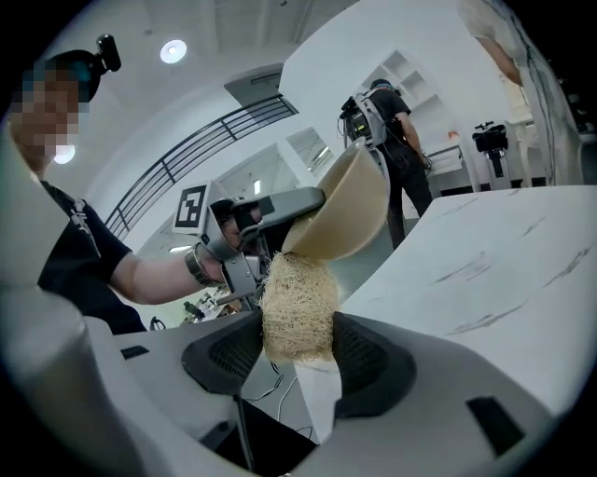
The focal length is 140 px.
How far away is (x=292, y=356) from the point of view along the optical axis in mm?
74

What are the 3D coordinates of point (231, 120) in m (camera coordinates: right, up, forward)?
(-1.429, 2.612, 2.279)

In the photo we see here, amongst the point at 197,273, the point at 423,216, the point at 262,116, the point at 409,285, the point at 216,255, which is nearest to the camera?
the point at 216,255

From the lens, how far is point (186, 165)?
2164 millimetres

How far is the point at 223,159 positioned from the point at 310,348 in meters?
3.072

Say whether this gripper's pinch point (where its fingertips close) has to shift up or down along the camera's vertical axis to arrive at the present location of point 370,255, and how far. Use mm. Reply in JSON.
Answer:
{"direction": "down", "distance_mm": 124}

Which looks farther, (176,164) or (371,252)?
(176,164)

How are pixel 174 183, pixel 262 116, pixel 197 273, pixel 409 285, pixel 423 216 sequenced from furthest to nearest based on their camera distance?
pixel 262 116
pixel 174 183
pixel 423 216
pixel 409 285
pixel 197 273

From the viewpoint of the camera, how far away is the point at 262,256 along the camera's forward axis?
176mm

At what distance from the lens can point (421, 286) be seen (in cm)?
21.8

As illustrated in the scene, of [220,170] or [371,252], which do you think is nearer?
[371,252]

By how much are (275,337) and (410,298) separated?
268 mm

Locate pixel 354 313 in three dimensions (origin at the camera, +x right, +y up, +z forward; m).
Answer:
(0.122, -0.157, 0.281)

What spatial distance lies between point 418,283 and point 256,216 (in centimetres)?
31.8

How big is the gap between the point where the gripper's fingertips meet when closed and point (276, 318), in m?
0.022

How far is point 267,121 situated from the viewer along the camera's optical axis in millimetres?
2536

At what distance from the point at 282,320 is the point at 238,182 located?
396.0 centimetres

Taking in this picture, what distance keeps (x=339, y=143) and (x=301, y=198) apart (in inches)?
119.80

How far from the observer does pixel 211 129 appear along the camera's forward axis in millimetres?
2173

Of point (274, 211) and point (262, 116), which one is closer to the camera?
point (274, 211)

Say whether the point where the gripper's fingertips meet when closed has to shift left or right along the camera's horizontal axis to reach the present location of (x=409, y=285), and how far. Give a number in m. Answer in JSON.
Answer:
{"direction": "right", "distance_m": 0.236}

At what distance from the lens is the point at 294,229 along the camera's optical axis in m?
0.153

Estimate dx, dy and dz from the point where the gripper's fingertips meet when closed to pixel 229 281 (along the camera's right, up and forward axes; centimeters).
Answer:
(-7.9, 0.5, 5.3)

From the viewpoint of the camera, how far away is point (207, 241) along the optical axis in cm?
13.9

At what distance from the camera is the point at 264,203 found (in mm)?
146

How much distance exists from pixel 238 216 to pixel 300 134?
3462mm

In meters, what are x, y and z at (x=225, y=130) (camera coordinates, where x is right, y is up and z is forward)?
(-1.525, 2.327, 2.275)
